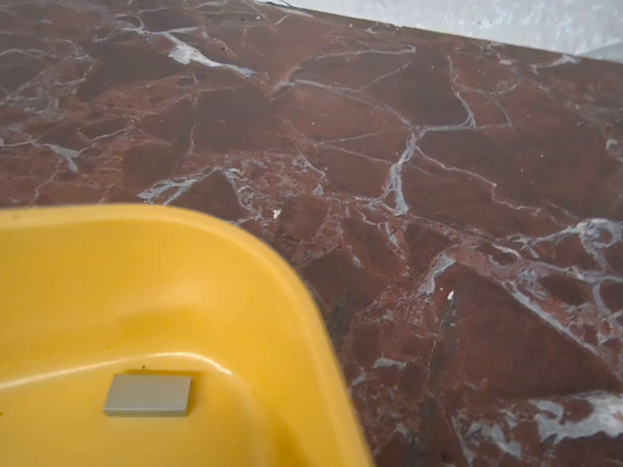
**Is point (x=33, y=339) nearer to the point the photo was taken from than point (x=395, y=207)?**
yes

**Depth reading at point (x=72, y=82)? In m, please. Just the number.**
0.292

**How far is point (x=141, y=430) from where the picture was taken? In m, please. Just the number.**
0.146

